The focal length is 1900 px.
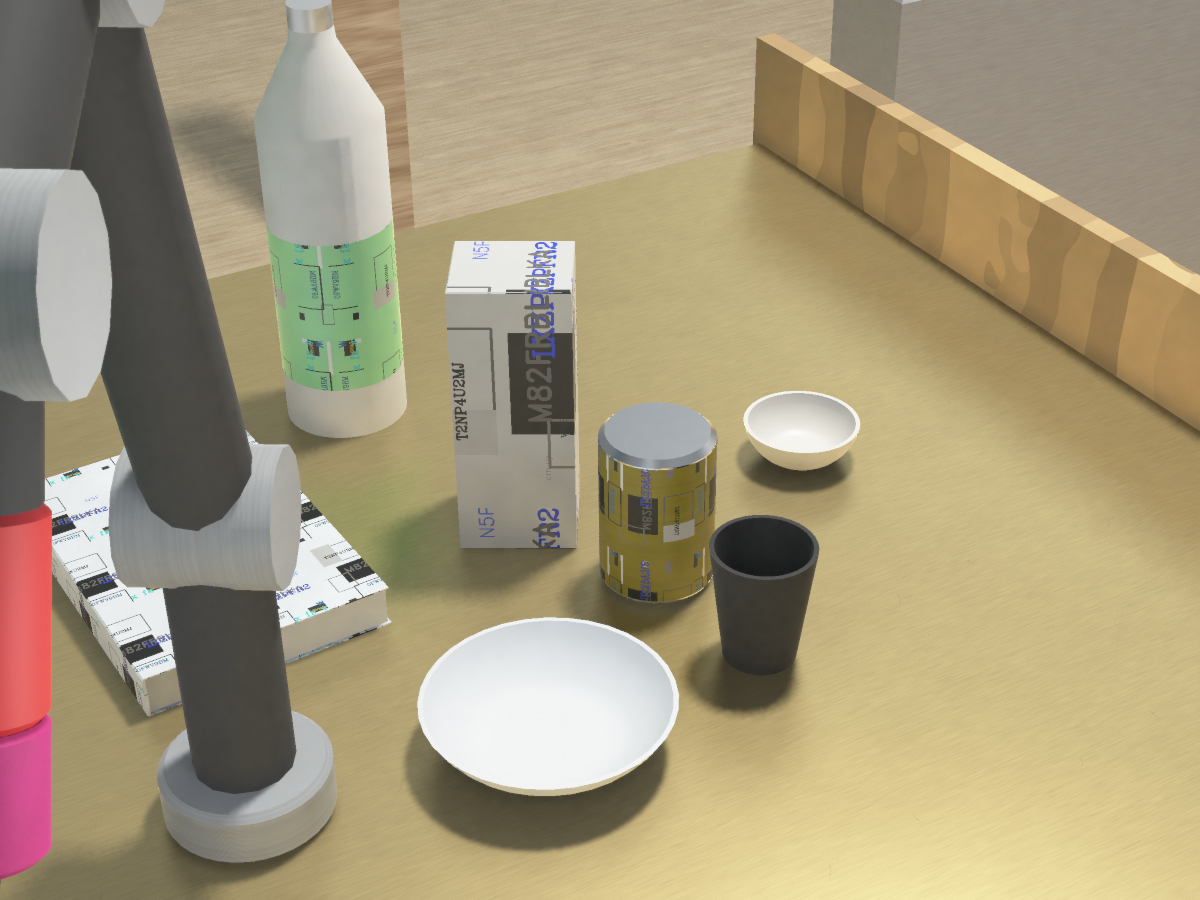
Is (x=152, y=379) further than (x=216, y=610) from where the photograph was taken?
No

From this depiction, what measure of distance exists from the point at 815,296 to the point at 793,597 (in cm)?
48.7

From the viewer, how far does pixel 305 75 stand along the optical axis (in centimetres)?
124.5

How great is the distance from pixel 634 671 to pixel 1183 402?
506mm

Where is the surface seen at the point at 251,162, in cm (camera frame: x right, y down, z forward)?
(-61.3, -50.5, 334.2)

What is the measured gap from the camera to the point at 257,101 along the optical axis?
357.0 centimetres

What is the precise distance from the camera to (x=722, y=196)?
5.595 feet

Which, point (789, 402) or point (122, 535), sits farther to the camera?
point (789, 402)

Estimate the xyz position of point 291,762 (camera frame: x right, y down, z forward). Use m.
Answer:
(-0.168, 0.170, 1.033)

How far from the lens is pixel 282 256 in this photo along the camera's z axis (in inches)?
51.52

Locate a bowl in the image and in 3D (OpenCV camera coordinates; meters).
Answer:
(801, 428), at (0.145, -0.015, 1.368)

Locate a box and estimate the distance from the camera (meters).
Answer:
(514, 392), 1.194 meters

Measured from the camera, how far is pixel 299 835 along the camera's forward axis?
3.362ft

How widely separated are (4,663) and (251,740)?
0.416 meters

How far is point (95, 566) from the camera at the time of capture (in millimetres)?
1201

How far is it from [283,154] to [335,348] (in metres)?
0.148

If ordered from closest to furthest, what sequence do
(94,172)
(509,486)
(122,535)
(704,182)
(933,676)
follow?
(94,172)
(122,535)
(933,676)
(509,486)
(704,182)

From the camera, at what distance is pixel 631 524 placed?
3.856ft

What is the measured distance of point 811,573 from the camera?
3.659 ft
